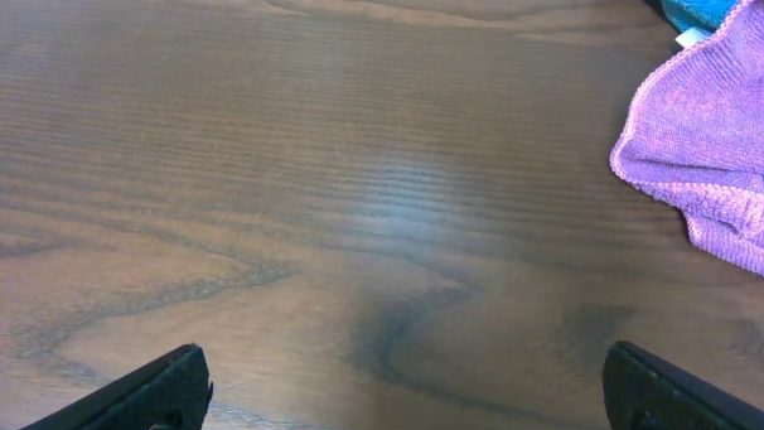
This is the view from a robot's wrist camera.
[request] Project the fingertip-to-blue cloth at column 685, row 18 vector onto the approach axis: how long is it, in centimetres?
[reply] 21.9
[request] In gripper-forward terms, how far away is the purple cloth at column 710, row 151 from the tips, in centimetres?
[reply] 12.9
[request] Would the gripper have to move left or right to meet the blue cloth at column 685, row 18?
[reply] right
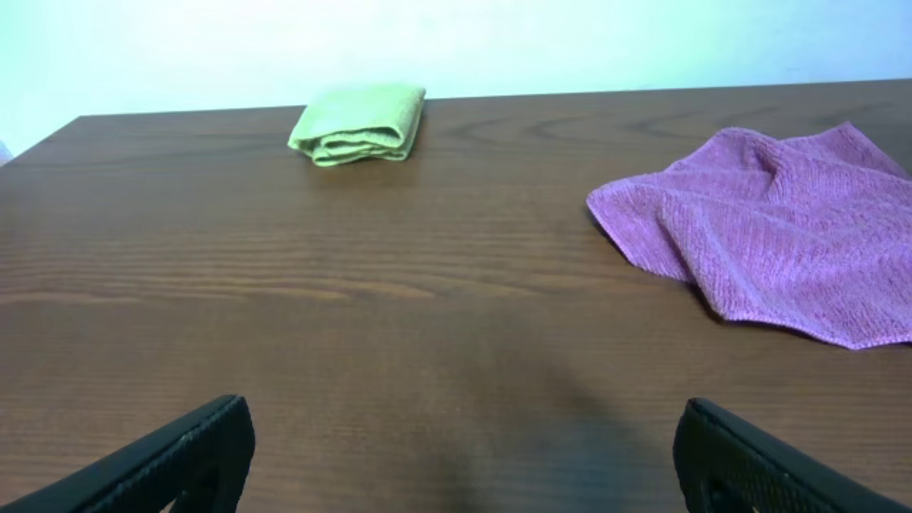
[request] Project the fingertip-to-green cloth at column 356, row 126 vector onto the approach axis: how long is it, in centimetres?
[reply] 39.1
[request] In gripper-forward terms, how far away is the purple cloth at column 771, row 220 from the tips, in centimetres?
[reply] 25.0
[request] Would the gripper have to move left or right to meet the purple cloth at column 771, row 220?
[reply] right
